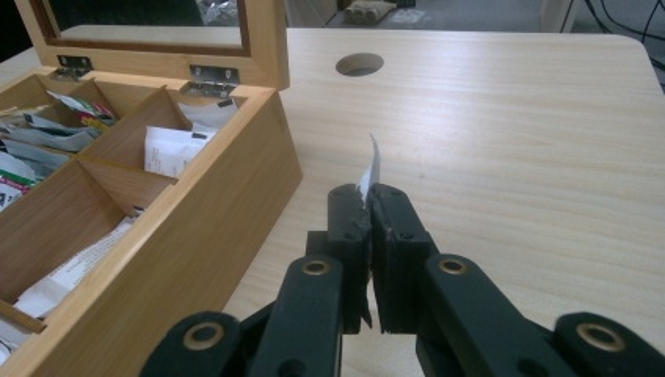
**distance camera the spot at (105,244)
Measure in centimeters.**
17.3 centimeters

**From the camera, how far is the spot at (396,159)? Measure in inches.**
9.9 inches

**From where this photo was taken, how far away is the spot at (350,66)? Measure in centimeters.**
37.0 centimeters

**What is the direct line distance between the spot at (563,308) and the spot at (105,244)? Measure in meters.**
0.232 meters

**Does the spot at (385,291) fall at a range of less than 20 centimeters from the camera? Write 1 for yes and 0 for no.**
1

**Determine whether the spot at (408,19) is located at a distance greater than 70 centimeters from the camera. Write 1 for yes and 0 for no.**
1

